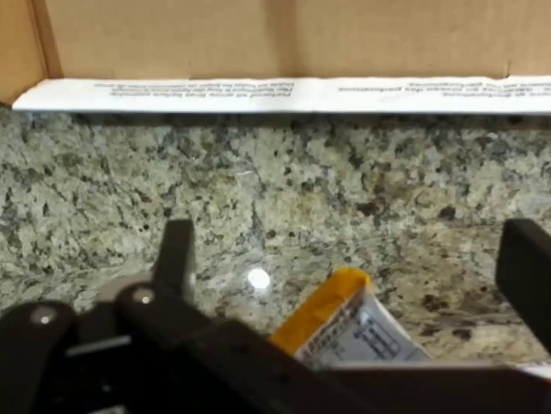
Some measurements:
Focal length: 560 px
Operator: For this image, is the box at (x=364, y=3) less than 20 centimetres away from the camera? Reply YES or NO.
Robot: NO
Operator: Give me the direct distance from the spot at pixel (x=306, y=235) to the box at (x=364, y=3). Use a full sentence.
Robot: A string stretched from the spot at pixel (x=306, y=235) to the box at (x=364, y=3) would measure 13.1 centimetres.
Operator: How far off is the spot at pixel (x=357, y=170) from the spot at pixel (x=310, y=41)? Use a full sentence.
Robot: A string stretched from the spot at pixel (x=310, y=41) to the spot at pixel (x=357, y=170) would measure 7.3 centimetres.
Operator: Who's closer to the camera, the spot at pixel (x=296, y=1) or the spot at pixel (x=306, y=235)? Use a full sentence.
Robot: In the depth comparison of the spot at pixel (x=296, y=1) and the spot at pixel (x=306, y=235), the closer one is the spot at pixel (x=296, y=1).
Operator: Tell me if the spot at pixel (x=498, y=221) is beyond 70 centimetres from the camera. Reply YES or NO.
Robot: NO
